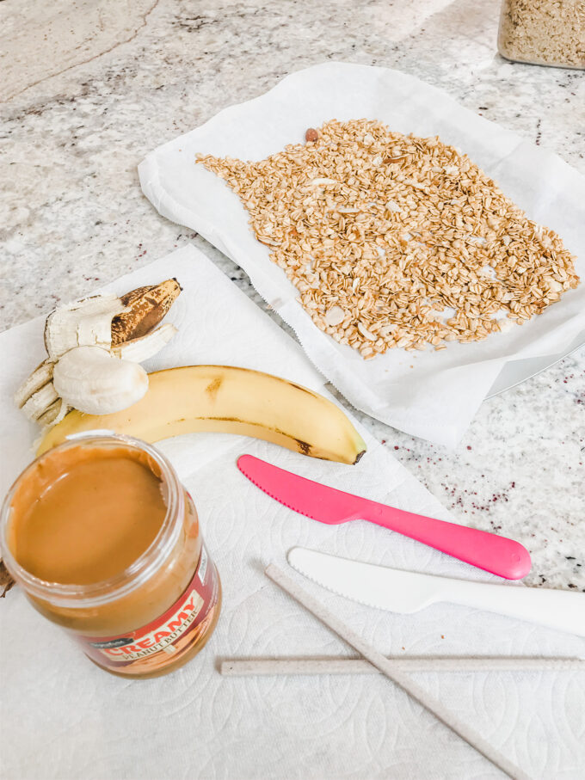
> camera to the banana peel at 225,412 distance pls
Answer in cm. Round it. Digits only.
47
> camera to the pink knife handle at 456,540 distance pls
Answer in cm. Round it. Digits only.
42
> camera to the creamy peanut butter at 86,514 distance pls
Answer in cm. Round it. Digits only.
34
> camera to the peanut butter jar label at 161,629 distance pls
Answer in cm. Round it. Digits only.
35
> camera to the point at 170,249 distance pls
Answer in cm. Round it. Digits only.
61
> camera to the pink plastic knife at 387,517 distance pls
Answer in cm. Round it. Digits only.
43
